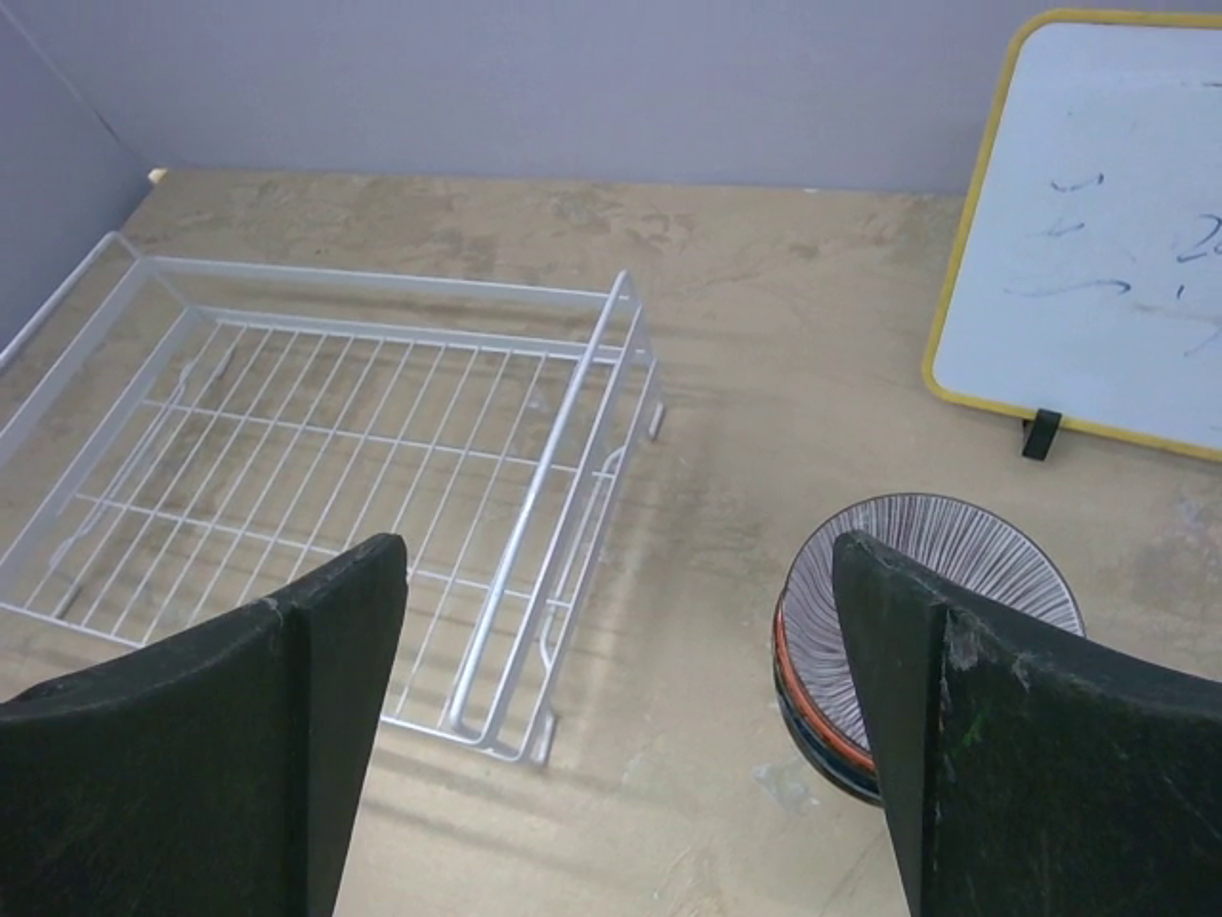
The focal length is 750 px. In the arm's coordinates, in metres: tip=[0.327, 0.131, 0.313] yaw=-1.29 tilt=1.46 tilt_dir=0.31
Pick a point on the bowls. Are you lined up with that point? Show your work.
Bowls: pixel (953, 554)
Going straight down, the gripper lands at: (734, 793)
Gap right in the picture ≈ 0.110 m
Gap up in the picture ≈ 0.075 m
Picture right, in the arm's axes = (cos(yaw), sin(yaw)) = (cos(-1.29), sin(-1.29)) = (0.277, -0.961)
Picture up, in the arm's axes = (-sin(yaw), cos(yaw)) = (0.961, 0.277)
Move = gap right × picture right + gap up × picture up = 0.110 × (0.277, -0.961) + 0.075 × (0.961, 0.277) = (0.103, -0.085) m
Target = tip + move = (0.327, 0.131) + (0.103, -0.085) = (0.430, 0.046) m
Length of the move = √(0.103² + (-0.085)²) = 0.134 m
Lined up (within 0.02 m)? 0.134 ≥ 0.02, so no
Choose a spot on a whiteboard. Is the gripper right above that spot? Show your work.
Whiteboard: pixel (1127, 249)
Going straight down, the gripper lands at: (734, 793)
Gap right in the picture ≈ 0.237 m
Gap up in the picture ≈ 0.244 m
Picture right, in the arm's axes = (cos(yaw), sin(yaw)) = (cos(-1.29), sin(-1.29)) = (0.277, -0.961)
Picture up, in the arm's axes = (-sin(yaw), cos(yaw)) = (0.961, 0.277)
Move = gap right × picture right + gap up × picture up = 0.237 × (0.277, -0.961) + 0.244 × (0.961, 0.277) = (0.300, -0.160) m
Target = tip + move = (0.327, 0.131) + (0.300, -0.160) = (0.627, -0.029) m
Length of the move = √(0.300² + (-0.160)²) = 0.340 m
Lined up (within 0.02 m)? 0.340 ≥ 0.02, so no
